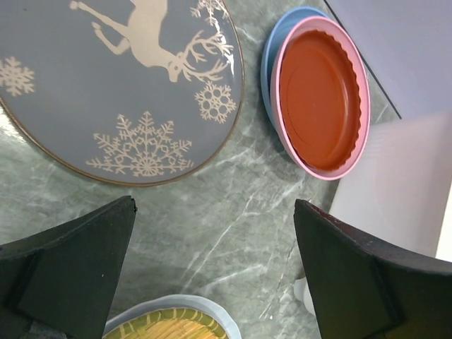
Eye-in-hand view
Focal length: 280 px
Suppose a sheet of paper hides the photo's right half. Would most of the small blue-patterned bowl seen at 294,13 be hidden?
A. no
B. yes
Answer: B
If a spotlight crossed the photo starting at the left edge, would it light the small blue-patterned bowl seen at 294,13 after or before lighting the centre?
A. after
B. before
Answer: A
